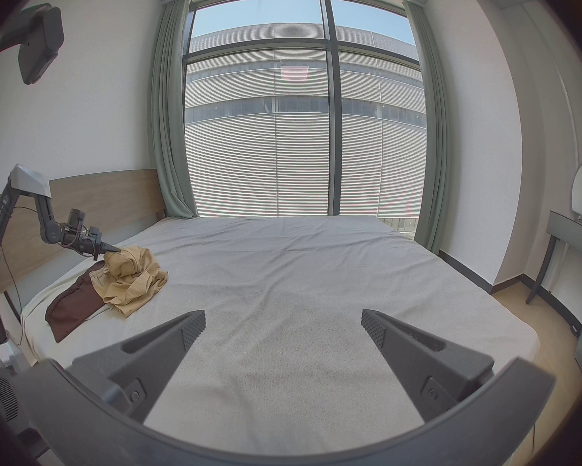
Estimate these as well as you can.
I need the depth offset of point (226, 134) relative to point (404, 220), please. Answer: -23 centimetres
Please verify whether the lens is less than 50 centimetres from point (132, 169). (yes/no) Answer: no
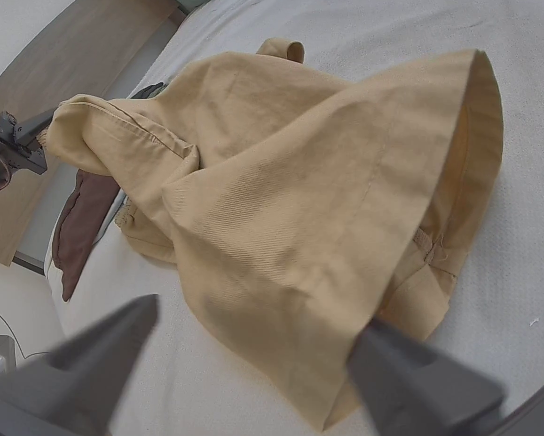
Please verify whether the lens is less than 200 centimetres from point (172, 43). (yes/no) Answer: yes
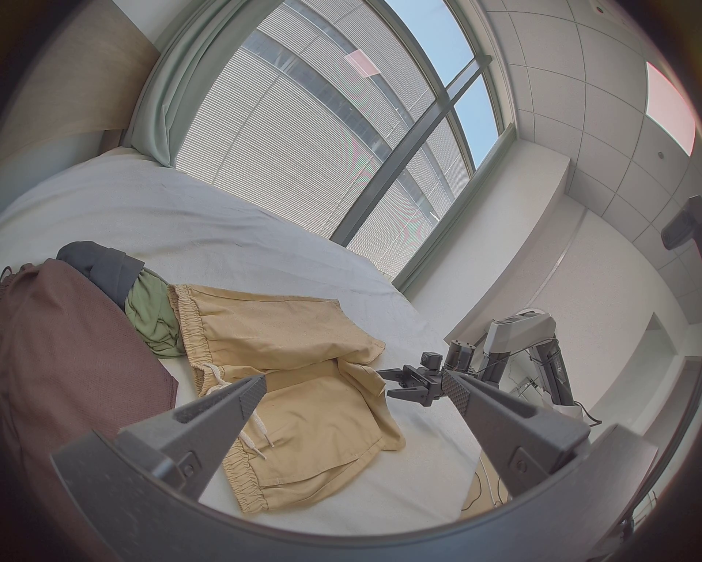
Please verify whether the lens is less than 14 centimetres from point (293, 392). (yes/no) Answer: no
